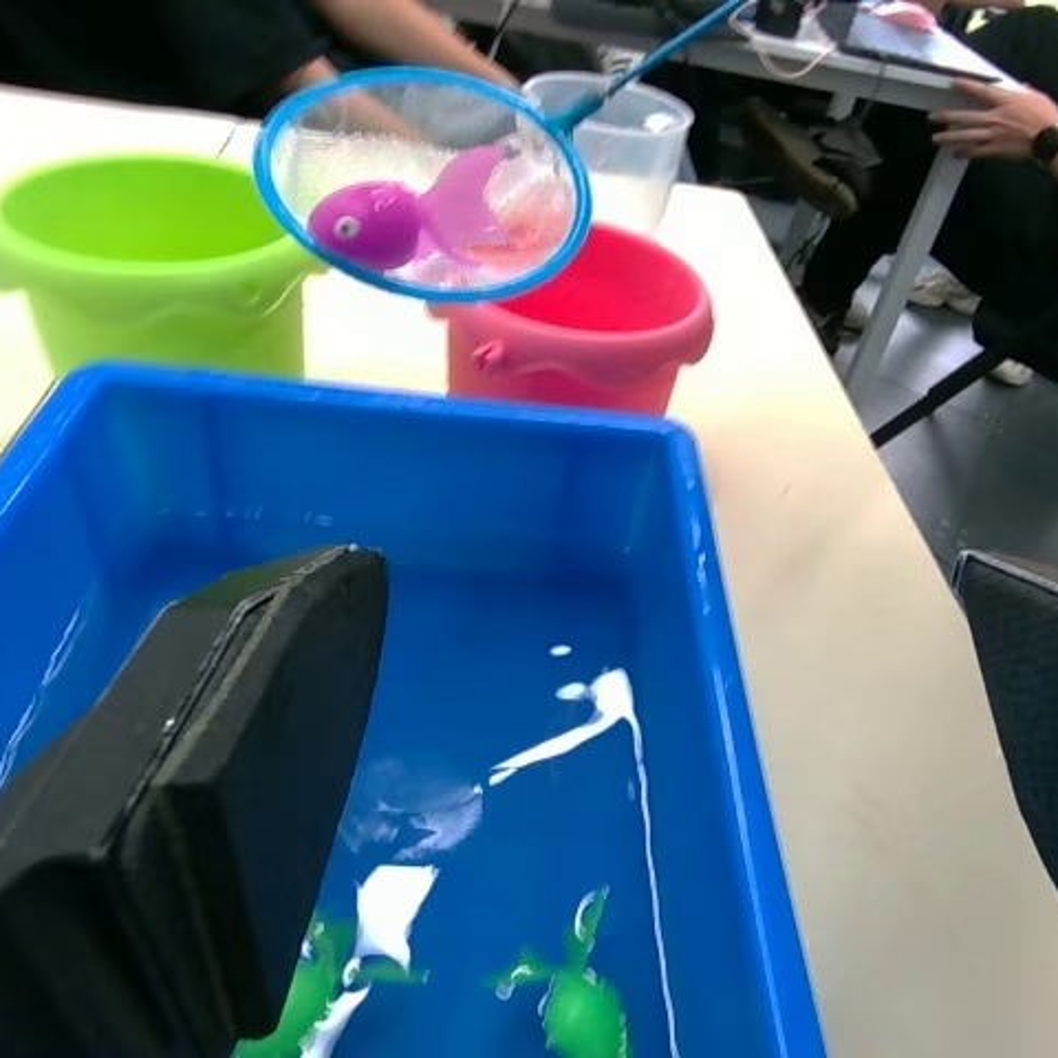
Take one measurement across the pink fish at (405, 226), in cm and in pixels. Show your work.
True size ~ 4.9 cm
Edge pixels: (327, 250), (486, 202)
Size in the image = sqrt((486 - 327)**2 + (250 - 202)**2) = 166 px
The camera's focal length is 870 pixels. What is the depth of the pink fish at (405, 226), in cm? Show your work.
Distance = focal length * true size / size in the image = 870 * 4.9 / 166 = 25.7 cm
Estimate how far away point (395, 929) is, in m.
0.205
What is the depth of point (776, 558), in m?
0.361
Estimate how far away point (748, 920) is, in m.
0.169
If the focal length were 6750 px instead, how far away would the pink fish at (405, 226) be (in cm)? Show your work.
Distance = focal length * true size / size in the image = 6750 * 4.9 / 166 = 199.2 cm
